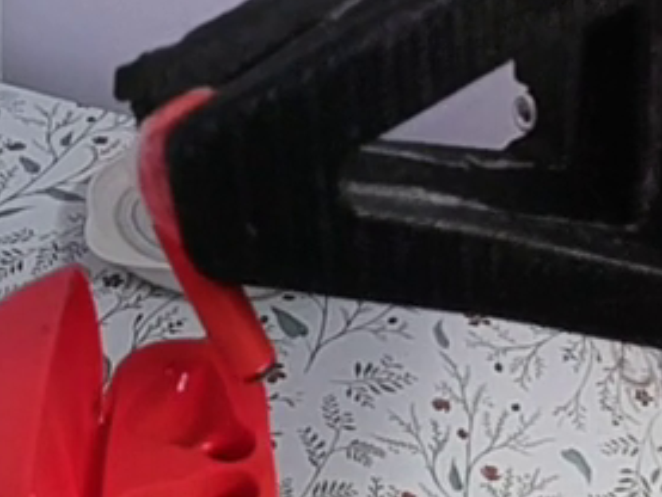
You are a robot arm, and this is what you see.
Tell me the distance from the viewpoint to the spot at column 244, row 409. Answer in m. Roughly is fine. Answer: approximately 0.10 meters
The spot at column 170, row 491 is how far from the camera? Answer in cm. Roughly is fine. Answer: approximately 9 centimeters
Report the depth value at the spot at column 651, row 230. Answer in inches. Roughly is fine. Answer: approximately 4 inches
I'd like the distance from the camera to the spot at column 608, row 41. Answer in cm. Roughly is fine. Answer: approximately 9 centimeters
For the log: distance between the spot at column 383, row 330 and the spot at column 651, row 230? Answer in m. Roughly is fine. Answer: approximately 0.45 meters
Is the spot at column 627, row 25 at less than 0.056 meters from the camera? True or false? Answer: false
